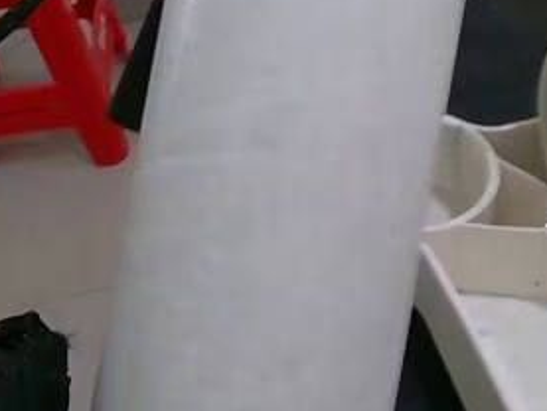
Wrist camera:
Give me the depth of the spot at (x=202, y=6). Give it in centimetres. 9.3 centimeters
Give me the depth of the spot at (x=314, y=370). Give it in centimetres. 8.6 centimeters
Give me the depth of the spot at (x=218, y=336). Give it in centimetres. 8.5 centimeters
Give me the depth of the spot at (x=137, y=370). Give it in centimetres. 8.7 centimeters
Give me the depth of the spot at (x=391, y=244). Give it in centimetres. 9.1 centimeters
